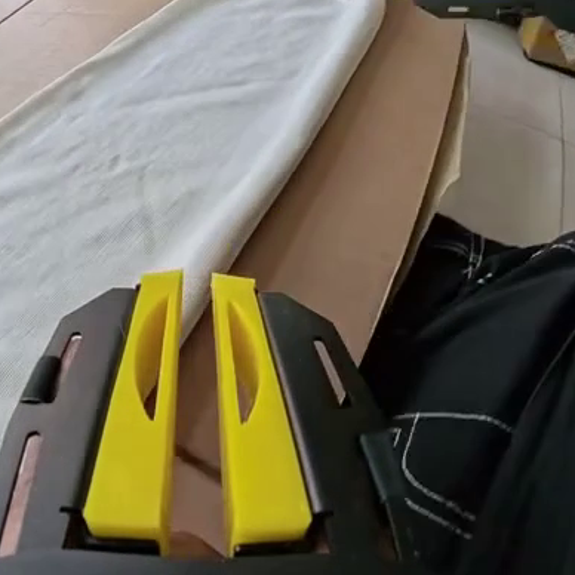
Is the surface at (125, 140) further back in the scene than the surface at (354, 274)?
yes

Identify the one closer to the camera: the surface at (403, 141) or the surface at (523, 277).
The surface at (403, 141) and the surface at (523, 277) differ in depth, and the closer of them is the surface at (523, 277).

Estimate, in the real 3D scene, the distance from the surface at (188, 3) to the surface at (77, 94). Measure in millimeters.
The distance of the surface at (188, 3) from the surface at (77, 94) is about 264 mm.

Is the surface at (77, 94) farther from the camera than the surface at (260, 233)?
yes

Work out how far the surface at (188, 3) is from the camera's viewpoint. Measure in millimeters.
The distance from the camera to the surface at (188, 3) is 575 mm.

